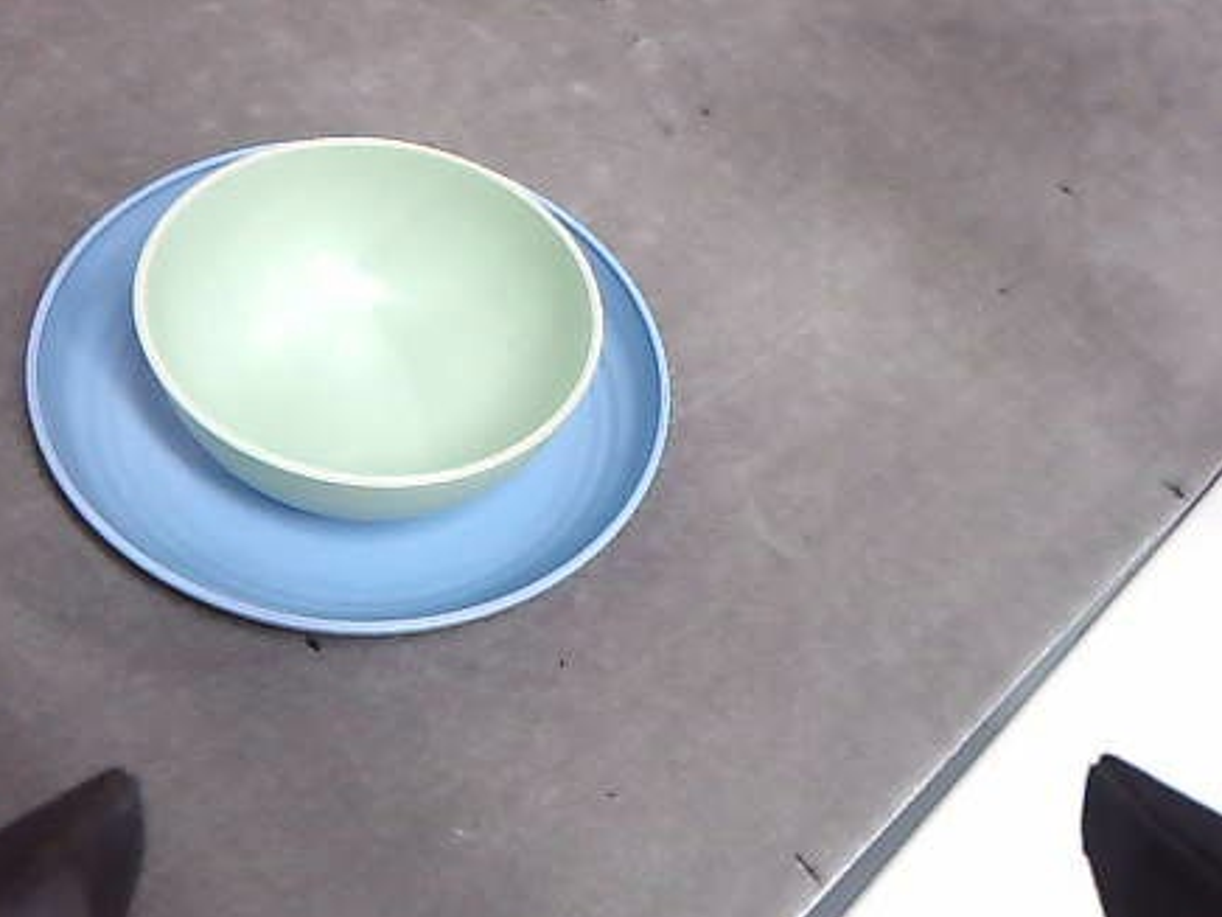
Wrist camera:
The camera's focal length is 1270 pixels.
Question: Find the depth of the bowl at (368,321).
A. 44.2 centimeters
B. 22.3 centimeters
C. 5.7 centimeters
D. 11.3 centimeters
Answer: A.

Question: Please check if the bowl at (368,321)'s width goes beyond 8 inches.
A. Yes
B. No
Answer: B.

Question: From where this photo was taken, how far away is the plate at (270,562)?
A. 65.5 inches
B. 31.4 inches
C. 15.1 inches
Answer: C.

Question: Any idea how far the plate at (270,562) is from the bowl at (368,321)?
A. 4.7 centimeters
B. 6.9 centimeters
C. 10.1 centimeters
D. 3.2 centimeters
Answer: C.

